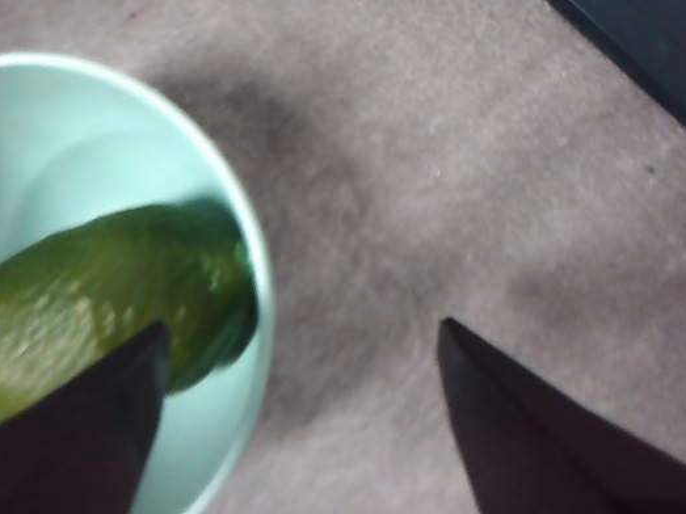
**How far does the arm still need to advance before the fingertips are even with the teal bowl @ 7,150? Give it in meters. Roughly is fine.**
0.06 meters

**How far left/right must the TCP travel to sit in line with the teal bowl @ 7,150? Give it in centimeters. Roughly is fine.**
8 centimeters left

